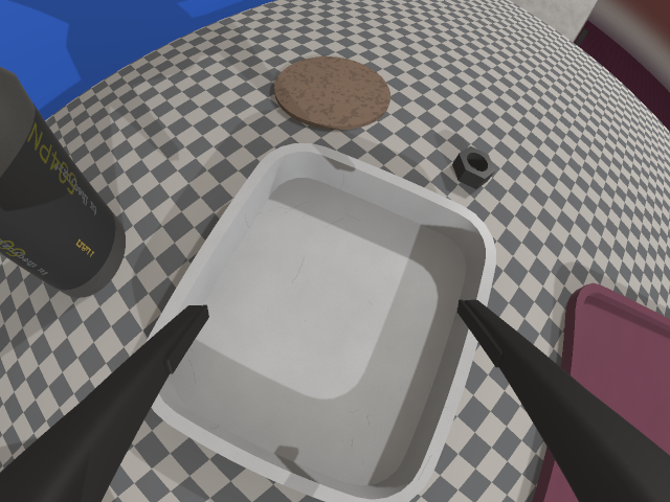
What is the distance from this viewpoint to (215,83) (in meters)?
0.245

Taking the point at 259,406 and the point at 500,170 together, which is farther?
the point at 500,170

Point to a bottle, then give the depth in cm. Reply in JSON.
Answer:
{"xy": [50, 204], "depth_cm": 10.7}

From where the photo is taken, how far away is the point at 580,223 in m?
0.224

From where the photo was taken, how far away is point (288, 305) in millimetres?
172

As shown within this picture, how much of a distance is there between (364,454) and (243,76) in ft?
0.931

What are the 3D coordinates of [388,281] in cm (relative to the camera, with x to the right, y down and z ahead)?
(3.0, 1.7, 18.3)

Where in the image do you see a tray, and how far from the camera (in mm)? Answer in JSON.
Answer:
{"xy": [330, 327], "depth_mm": 170}

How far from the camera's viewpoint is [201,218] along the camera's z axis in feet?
0.629

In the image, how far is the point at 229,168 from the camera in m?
0.208

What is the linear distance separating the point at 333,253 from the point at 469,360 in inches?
3.62

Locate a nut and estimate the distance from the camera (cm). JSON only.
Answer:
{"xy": [477, 163], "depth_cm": 22.7}

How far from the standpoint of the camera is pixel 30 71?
0.281 m

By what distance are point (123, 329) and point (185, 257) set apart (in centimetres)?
5.6

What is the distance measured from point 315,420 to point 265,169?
0.132 m

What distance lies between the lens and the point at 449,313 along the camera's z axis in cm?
17.9

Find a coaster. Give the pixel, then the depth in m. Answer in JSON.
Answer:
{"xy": [332, 93], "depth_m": 0.243}

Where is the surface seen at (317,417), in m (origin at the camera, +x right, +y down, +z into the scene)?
(-0.008, 0.081, 0.150)

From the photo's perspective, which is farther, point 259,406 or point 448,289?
point 448,289

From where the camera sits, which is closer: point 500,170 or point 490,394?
point 490,394

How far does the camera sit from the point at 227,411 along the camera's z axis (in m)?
0.146
